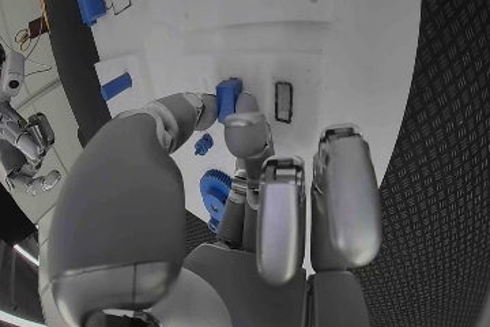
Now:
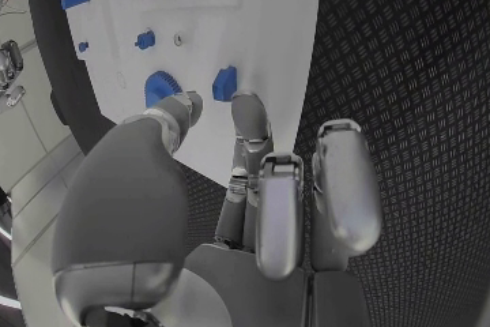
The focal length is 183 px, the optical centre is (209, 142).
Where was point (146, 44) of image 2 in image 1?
[204, 150]
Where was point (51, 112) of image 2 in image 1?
[77, 148]
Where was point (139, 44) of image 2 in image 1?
[198, 150]
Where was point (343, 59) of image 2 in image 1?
[400, 190]
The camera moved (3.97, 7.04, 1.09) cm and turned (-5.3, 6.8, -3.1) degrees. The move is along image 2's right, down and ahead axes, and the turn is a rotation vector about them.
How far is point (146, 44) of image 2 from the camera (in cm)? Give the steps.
In image 1: (204, 150)
Lens distortion: too large to triangulate
Depth ≈ 17.0 cm
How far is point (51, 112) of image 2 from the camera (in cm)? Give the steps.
In image 1: (77, 148)
Lens distortion: too large to triangulate
Depth ≈ 137.3 cm
